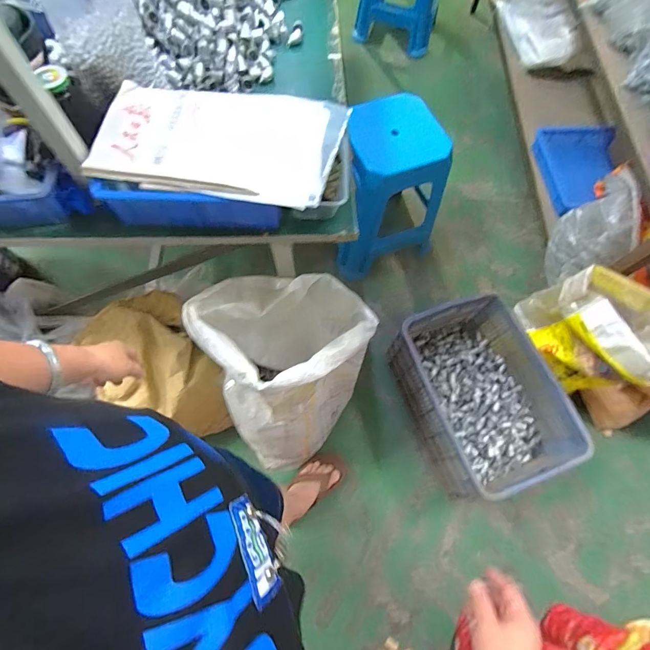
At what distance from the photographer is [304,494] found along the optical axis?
41.40 inches

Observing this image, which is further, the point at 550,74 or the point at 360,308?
the point at 550,74

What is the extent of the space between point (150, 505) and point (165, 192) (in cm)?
51.6

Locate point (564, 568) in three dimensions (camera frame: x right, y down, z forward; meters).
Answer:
(0.706, 0.718, 1.070)

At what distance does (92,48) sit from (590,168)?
1636mm

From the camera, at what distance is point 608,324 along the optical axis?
89.8 centimetres

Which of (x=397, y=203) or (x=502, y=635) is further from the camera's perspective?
(x=397, y=203)

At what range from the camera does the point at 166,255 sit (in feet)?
2.950

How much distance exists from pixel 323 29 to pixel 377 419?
111.3 centimetres

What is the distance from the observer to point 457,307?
111.3cm

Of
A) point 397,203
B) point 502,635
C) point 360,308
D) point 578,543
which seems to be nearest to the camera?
point 502,635

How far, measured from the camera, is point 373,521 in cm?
113.0

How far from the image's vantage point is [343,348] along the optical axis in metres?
0.755

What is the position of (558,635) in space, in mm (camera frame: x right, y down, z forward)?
(624, 829, 970)

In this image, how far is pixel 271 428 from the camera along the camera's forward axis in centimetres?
90.1

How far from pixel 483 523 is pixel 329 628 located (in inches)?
21.11

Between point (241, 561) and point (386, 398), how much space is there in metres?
1.121

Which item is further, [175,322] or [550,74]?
[550,74]

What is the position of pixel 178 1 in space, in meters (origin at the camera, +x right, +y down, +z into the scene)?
(-0.287, -0.632, 0.710)

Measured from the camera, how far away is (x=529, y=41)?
5.039 feet

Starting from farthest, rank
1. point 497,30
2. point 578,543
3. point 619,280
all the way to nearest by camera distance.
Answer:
1. point 497,30
2. point 578,543
3. point 619,280

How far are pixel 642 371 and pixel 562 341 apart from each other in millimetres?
213

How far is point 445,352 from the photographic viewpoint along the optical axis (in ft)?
3.965
